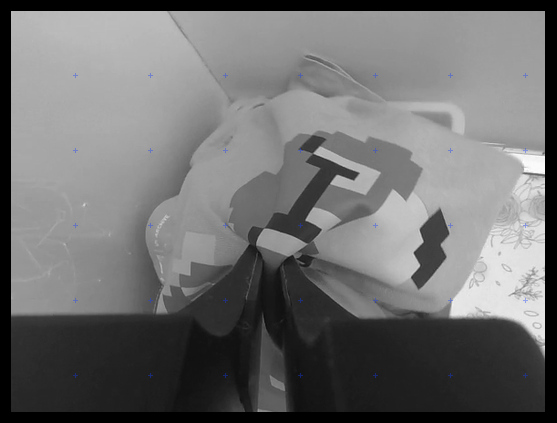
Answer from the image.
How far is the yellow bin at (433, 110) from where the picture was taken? Close to 0.343 m.
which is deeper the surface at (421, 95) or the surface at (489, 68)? The more distant is the surface at (421, 95).
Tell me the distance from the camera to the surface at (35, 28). Estimated at 0.182 m.
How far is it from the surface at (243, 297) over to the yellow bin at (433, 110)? About 0.321 m.
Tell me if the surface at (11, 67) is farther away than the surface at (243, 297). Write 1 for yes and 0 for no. 1
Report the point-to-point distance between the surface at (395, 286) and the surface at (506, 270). Roughly 0.271 m in a straight line.
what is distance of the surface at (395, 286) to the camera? The surface at (395, 286) sits about 0.147 m away.
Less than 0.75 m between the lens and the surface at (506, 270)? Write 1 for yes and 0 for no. 1
